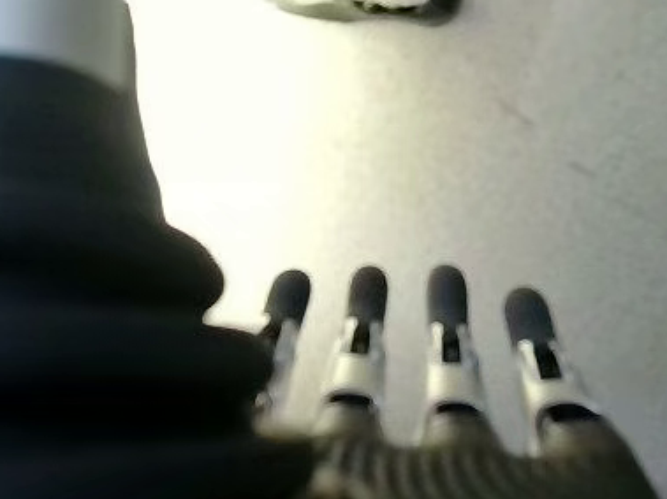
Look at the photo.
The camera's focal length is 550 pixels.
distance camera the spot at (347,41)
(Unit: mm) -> About 474 millimeters.
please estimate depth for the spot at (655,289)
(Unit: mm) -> About 568 millimeters.
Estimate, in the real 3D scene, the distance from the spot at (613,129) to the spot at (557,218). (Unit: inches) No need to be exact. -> About 4 inches.
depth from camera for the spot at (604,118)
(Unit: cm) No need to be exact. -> About 51 centimeters.
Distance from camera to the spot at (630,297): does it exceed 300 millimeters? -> Yes.
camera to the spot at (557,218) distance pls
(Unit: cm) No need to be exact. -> About 54 centimeters.
